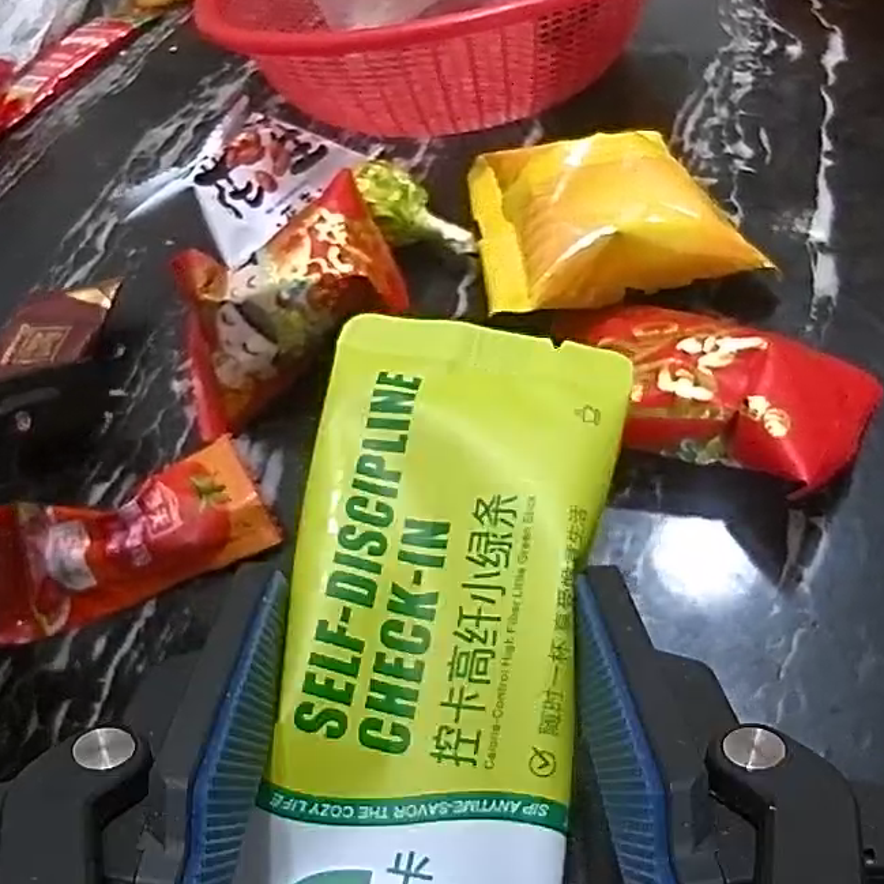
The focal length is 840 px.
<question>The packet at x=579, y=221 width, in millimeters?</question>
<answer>60</answer>
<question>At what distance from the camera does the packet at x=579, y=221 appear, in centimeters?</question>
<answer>19.5</answer>
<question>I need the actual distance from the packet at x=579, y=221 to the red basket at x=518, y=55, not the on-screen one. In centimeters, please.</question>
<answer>7.8</answer>
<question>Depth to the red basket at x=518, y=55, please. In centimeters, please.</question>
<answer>24.3</answer>
